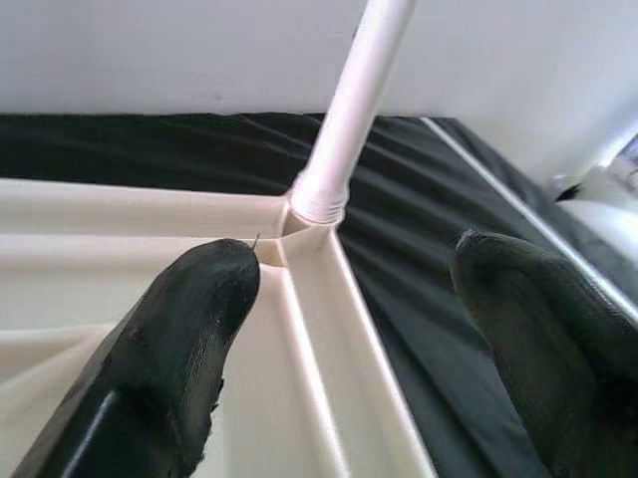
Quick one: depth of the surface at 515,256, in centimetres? 7.8 centimetres.
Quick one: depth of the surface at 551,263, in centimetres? 7.3 centimetres.
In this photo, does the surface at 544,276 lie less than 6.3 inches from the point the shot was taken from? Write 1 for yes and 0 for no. 1
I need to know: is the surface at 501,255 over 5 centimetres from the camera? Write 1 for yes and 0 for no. 1
